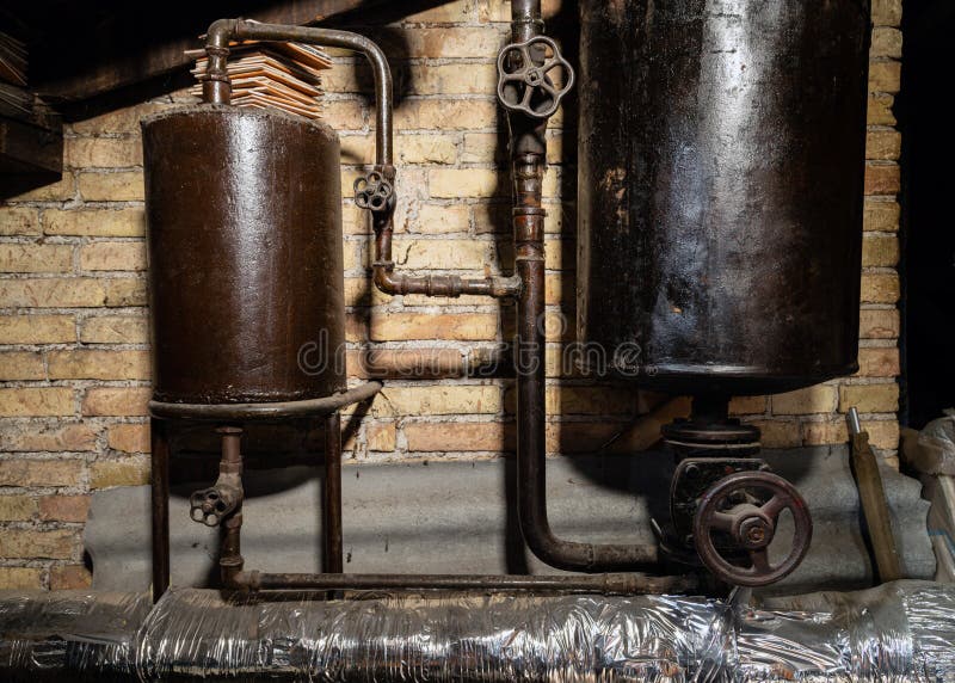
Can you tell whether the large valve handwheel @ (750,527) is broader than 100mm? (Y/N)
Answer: Y
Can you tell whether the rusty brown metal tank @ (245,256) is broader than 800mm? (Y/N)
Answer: N
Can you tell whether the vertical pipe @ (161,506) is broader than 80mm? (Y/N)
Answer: N
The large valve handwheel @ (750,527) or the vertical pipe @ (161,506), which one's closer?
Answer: The large valve handwheel, I think.
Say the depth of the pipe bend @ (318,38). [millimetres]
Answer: It's roughly 1382mm from the lens.
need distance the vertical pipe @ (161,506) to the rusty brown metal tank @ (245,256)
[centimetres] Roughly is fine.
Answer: That's roughly 56cm.
